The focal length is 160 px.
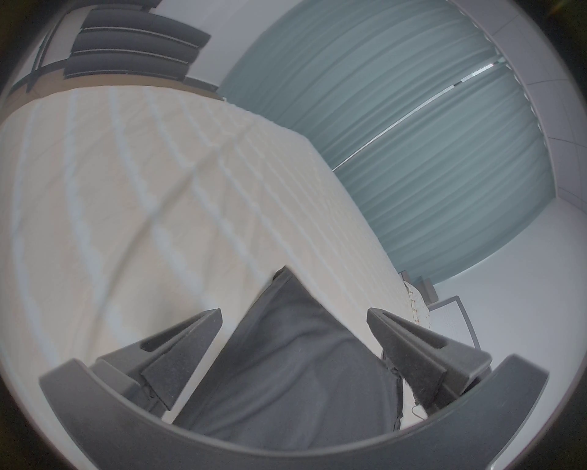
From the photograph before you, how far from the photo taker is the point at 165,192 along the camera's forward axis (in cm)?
15.0

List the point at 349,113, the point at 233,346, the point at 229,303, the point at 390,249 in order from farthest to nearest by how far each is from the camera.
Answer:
the point at 390,249 → the point at 349,113 → the point at 229,303 → the point at 233,346

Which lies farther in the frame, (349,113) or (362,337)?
(349,113)

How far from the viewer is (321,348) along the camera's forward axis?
0.201 m

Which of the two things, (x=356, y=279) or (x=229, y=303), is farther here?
(x=356, y=279)

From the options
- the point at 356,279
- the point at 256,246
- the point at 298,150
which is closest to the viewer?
the point at 256,246

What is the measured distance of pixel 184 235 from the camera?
0.495 ft

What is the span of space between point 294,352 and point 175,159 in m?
0.301

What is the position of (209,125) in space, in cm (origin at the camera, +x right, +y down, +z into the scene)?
(-17.6, -23.1, 27.0)

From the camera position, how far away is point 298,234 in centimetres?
31.9

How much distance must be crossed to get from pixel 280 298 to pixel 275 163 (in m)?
0.355

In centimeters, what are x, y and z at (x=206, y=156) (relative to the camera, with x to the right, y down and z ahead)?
(-14.2, -12.7, 22.5)

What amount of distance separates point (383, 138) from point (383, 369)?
4.797 ft

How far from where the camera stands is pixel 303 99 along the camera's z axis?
1144mm

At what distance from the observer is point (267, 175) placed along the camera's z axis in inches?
13.55

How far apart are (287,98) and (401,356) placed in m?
1.727

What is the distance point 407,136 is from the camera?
98.2 cm

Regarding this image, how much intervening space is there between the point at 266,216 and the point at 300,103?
145.2cm

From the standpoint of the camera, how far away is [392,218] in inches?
51.63

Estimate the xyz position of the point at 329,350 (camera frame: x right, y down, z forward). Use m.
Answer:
(0.058, 0.180, 0.210)

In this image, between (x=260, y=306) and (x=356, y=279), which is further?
(x=356, y=279)

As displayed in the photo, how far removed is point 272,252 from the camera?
0.782 feet

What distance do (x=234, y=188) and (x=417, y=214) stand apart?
5.134 feet
